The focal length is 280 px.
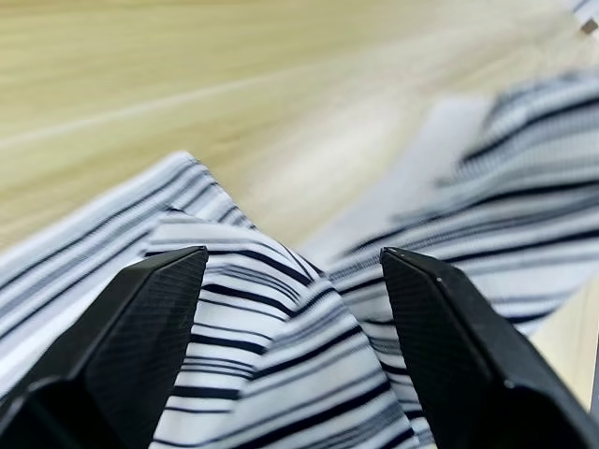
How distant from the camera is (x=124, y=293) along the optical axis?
0.062m

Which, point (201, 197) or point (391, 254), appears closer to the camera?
point (391, 254)

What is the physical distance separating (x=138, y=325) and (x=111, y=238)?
10.2 centimetres

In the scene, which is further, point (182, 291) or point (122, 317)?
point (182, 291)

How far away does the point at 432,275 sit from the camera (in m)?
0.069

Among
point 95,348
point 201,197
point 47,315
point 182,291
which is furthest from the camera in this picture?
point 201,197

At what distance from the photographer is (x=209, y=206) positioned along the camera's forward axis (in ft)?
0.547

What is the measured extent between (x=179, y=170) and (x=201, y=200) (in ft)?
0.079

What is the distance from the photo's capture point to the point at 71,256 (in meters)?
0.133

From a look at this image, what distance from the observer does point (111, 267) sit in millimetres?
137

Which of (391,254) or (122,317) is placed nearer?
(122,317)

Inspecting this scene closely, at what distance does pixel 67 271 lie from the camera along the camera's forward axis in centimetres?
13.0

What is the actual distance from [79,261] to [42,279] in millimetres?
15

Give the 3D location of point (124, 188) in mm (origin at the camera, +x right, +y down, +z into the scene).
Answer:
(-97, -28, 155)

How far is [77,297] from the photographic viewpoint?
5.02 inches

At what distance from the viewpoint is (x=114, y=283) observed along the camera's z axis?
0.066 metres

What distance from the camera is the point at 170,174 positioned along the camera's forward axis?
0.168 meters

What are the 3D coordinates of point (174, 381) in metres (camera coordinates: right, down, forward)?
(-0.036, 0.039, 0.079)

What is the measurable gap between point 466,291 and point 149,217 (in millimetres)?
150

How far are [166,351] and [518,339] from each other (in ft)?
0.262

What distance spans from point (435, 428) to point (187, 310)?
0.073 metres

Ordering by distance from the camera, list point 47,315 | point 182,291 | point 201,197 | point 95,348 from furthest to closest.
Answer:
1. point 201,197
2. point 47,315
3. point 182,291
4. point 95,348

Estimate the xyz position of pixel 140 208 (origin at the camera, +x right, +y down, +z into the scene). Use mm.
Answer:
(-87, -17, 153)
